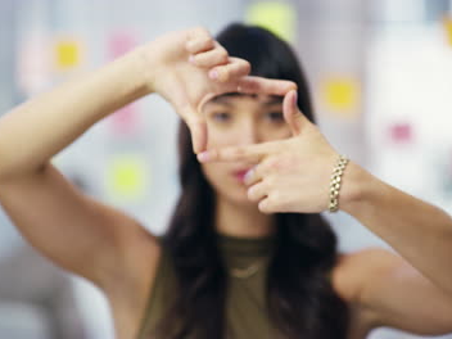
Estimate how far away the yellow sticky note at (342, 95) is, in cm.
375.0
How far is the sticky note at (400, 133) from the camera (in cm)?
373.8
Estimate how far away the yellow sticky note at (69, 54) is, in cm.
320.9
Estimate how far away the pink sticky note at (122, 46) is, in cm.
319.5
